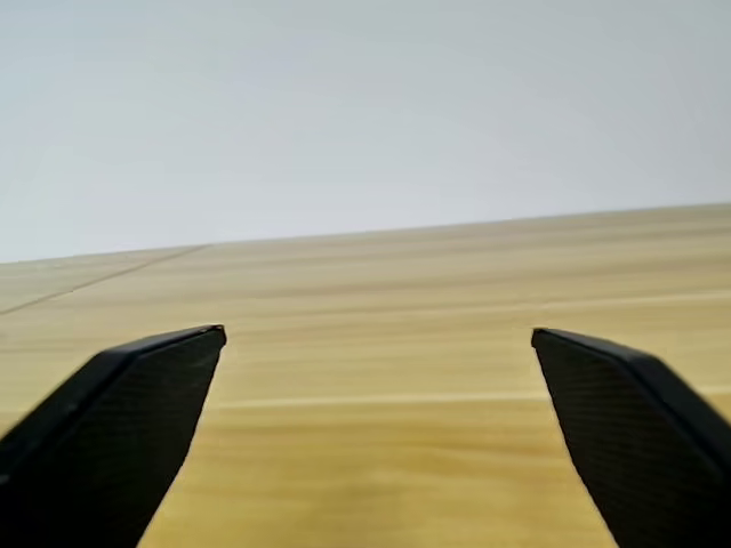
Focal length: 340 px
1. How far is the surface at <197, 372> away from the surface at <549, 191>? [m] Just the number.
0.65
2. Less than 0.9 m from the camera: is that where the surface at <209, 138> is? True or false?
True
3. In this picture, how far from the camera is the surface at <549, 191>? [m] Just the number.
0.59
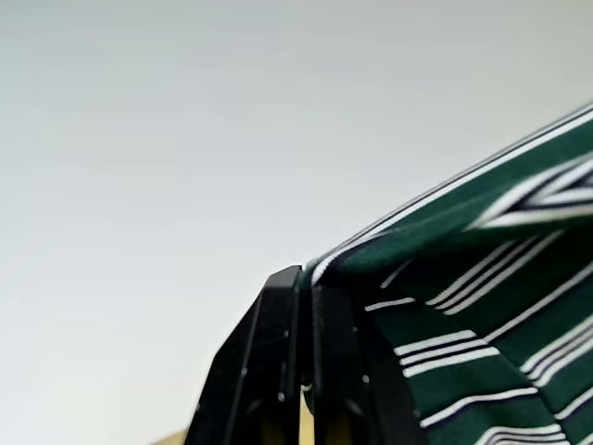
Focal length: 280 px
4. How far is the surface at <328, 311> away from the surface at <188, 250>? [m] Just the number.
0.37
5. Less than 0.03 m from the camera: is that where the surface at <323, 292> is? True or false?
False
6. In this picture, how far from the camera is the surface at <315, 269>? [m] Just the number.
0.08
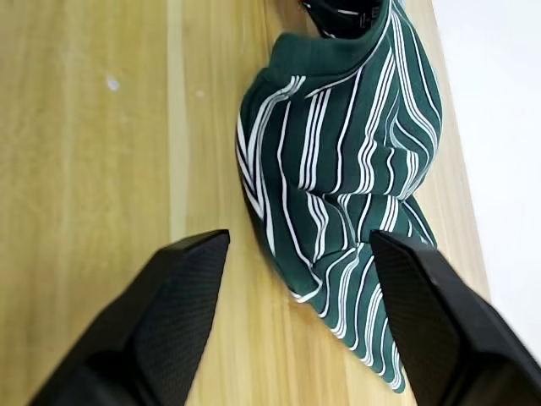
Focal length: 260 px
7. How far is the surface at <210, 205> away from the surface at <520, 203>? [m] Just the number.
0.72
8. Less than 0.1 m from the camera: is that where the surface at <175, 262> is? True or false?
True
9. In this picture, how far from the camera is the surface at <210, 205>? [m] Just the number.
0.15
